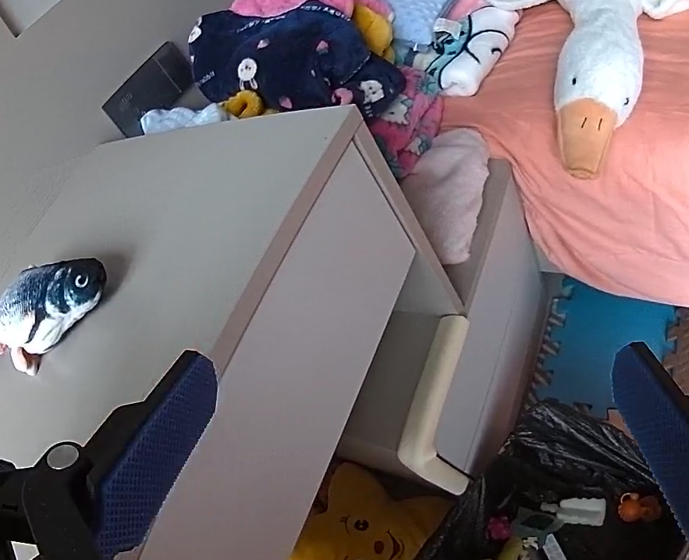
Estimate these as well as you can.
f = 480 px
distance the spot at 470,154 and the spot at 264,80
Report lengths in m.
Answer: My estimate is 0.316 m.
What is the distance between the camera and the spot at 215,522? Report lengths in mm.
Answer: Looks like 289 mm.
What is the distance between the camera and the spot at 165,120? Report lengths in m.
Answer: It's about 0.683 m away.
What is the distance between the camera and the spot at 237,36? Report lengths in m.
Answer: Close to 0.637 m.
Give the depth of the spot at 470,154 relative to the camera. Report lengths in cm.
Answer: Roughly 67.2 cm from the viewpoint.
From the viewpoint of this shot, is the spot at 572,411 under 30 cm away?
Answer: no
